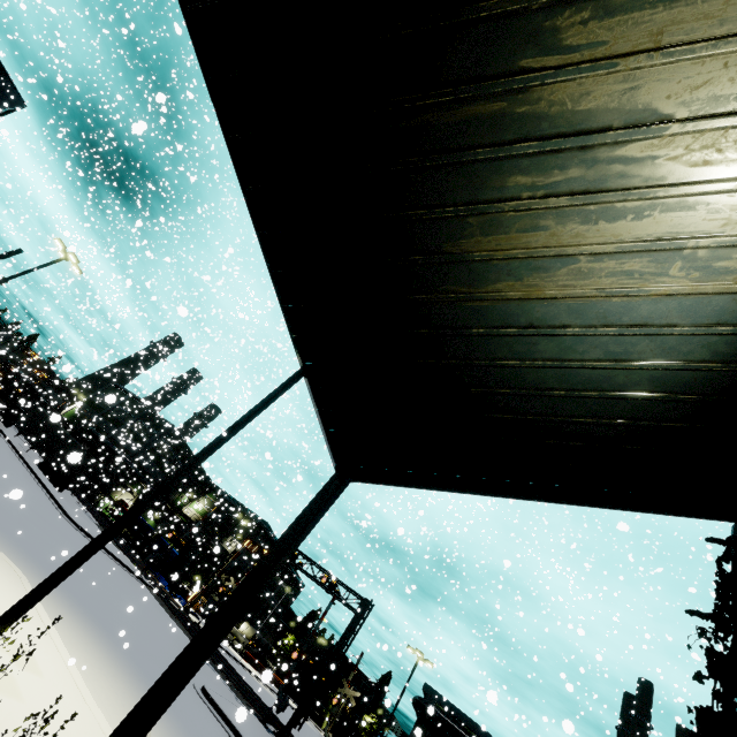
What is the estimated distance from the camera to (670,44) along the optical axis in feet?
8.79

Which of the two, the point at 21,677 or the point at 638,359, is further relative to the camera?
the point at 21,677

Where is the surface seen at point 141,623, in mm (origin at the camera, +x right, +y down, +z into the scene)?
(-11196, 12557, 18141)

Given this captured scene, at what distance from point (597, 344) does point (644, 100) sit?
7.65ft

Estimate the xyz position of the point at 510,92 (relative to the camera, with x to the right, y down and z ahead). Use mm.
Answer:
(1174, -2276, 3041)

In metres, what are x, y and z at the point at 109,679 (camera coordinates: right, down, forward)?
(-6.74, 8.12, 9.61)

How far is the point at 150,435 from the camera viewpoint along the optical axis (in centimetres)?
6050

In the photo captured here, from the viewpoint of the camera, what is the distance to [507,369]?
4742 millimetres

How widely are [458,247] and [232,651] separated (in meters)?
59.9

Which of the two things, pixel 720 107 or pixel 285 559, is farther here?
pixel 285 559

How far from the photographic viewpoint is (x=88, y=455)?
3588cm

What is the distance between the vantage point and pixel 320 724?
74.2m

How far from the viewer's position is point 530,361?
15.1 ft

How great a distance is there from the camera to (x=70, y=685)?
6992mm

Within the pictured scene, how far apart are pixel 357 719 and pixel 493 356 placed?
106 meters

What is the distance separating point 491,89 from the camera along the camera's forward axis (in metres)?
3.06

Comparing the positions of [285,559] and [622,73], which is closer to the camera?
[622,73]

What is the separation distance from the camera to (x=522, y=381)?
4812mm

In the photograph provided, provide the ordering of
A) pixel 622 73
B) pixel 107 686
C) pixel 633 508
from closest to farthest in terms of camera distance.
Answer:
pixel 622 73 → pixel 633 508 → pixel 107 686

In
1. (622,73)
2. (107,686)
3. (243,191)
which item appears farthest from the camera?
(107,686)

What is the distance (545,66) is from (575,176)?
0.90m

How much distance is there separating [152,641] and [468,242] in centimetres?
2209

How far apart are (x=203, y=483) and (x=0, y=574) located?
220 ft
